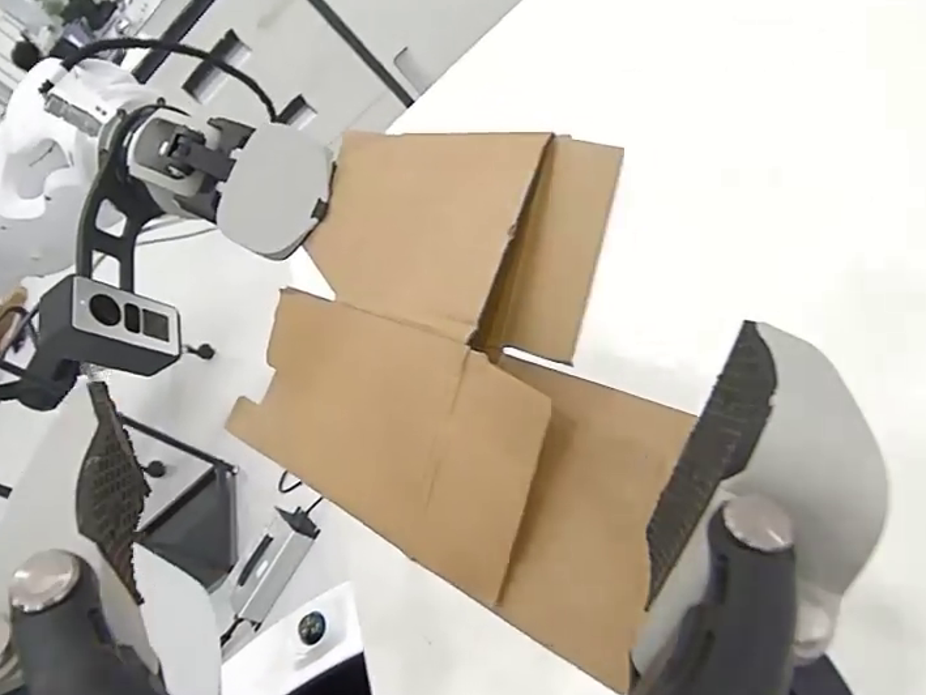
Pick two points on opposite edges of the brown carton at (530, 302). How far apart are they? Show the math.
Physical size ~ 15.1 cm
Edge pixels: (423, 563), (595, 146)
Apparent size = sqrt((595 - 423)**2 + (563 - 146)**2) = 451 px
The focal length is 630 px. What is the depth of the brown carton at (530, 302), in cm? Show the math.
Distance = focal length * physical size / apparent size = 630 * 15.1 / 451 = 21.1 cm
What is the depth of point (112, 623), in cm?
7.8
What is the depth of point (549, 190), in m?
0.209
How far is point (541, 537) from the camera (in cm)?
19.9
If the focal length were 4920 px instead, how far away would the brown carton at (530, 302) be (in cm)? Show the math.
Distance = focal length * physical size / apparent size = 4920 * 15.1 / 451 = 164.7 cm
